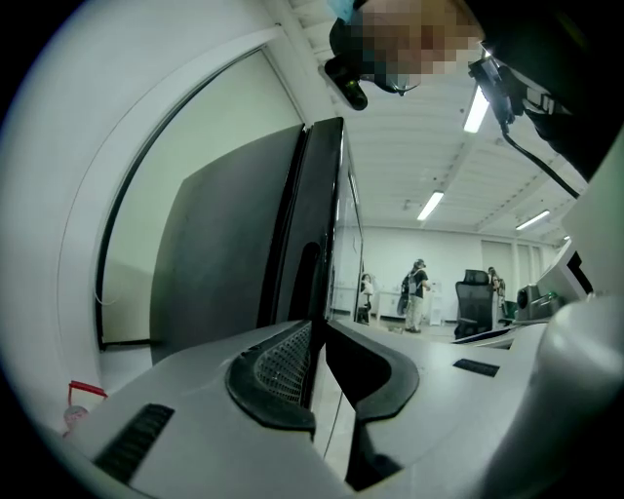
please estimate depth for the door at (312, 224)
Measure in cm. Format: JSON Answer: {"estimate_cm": 11.5}
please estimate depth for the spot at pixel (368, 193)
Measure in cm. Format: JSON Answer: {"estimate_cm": 333.8}
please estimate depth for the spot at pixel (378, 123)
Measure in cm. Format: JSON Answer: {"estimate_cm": 160.9}
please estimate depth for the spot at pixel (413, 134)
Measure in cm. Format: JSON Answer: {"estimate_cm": 156.7}
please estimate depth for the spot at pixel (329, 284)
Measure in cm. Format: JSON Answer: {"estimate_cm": 10.5}
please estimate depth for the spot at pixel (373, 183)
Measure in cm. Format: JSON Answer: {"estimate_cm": 295.3}
